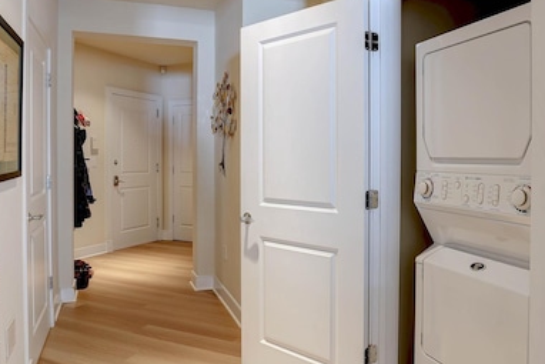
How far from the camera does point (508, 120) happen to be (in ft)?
4.83

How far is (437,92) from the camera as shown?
71.4 inches

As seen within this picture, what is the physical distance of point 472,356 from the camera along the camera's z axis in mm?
1648

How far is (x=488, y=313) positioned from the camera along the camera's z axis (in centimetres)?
157

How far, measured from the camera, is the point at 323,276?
221cm

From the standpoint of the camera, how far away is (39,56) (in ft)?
9.17

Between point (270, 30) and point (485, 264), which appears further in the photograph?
point (270, 30)

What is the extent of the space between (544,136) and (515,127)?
300 mm

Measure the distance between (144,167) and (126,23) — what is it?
298 centimetres

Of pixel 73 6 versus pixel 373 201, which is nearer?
pixel 373 201

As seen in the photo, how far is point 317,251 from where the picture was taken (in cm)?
224

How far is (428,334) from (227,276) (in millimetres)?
2124

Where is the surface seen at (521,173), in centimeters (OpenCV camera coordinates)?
(82, -3, 141)

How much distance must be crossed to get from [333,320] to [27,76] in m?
2.01

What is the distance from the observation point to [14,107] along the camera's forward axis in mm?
2028

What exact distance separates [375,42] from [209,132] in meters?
2.36

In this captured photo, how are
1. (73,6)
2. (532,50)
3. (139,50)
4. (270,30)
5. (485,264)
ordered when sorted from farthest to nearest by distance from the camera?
(139,50)
(73,6)
(270,30)
(485,264)
(532,50)

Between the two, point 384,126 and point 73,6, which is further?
point 73,6

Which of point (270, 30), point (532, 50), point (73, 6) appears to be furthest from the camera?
point (73, 6)

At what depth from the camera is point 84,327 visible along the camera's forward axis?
11.0ft

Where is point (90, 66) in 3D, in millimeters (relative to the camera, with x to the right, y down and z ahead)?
(-2247, -1442, 5626)

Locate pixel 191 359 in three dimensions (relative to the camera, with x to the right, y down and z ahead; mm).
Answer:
(-493, 1093, 2824)

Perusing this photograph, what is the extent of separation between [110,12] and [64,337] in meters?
2.59
